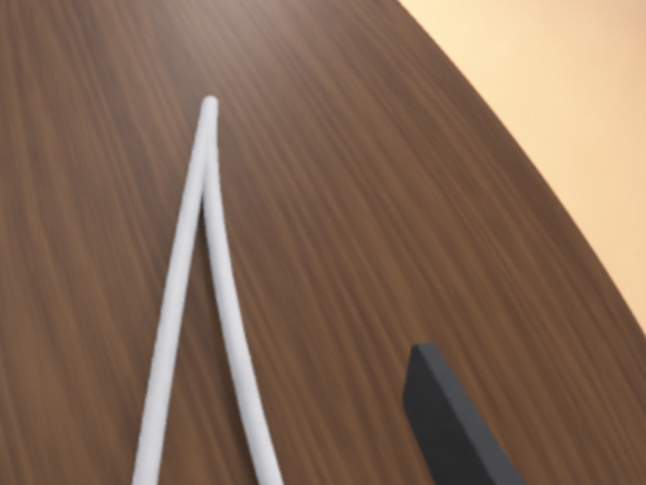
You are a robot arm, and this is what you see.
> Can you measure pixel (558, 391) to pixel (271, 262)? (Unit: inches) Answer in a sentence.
As the crow flies, pixel (558, 391) to pixel (271, 262) is 4.6in.
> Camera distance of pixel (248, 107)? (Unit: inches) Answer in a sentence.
Pixel (248, 107) sits 9.2in from the camera.
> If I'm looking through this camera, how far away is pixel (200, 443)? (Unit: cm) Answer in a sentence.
The camera is separated from pixel (200, 443) by 14.9cm.
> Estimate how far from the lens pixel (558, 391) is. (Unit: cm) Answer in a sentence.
From where the picture was taken, pixel (558, 391) is about 20.8cm away.
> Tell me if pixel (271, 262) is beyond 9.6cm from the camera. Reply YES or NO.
YES.
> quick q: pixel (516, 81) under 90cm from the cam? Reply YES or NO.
NO.
